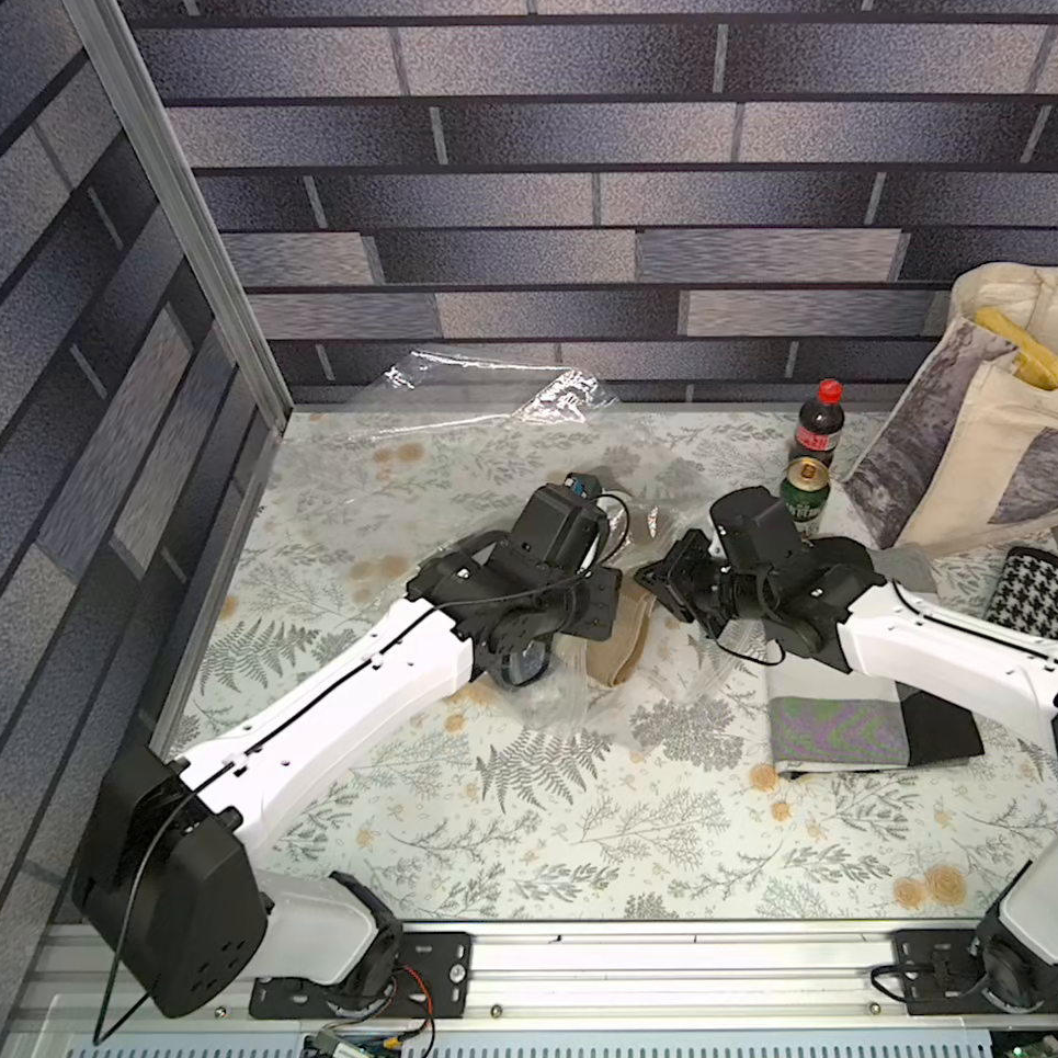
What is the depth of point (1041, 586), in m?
0.975
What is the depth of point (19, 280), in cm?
73.2
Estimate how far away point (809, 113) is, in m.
0.932
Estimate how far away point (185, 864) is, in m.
0.401
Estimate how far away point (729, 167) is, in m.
0.985
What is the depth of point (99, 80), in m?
0.847
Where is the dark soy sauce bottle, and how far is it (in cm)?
(819, 430), 107.7 cm
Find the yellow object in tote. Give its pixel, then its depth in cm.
(1030, 361), 93.3 cm
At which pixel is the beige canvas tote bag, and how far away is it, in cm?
(1048, 379), 92.0 cm
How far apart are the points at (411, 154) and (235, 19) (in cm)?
21.7
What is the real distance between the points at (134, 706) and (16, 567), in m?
0.263
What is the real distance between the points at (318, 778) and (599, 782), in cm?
45.9
